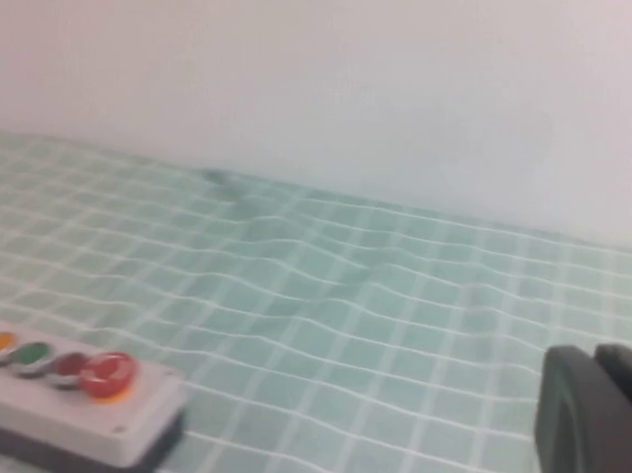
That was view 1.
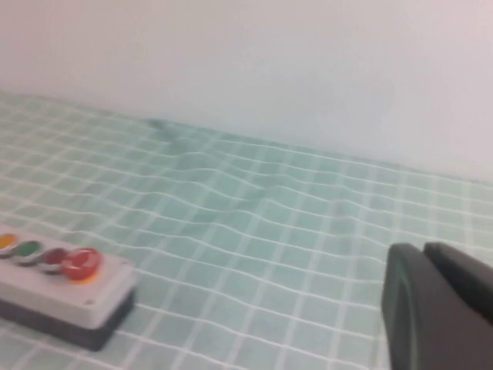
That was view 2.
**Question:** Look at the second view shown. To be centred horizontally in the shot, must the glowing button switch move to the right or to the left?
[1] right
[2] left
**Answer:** [1]

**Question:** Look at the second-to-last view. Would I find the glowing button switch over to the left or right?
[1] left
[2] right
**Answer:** [1]

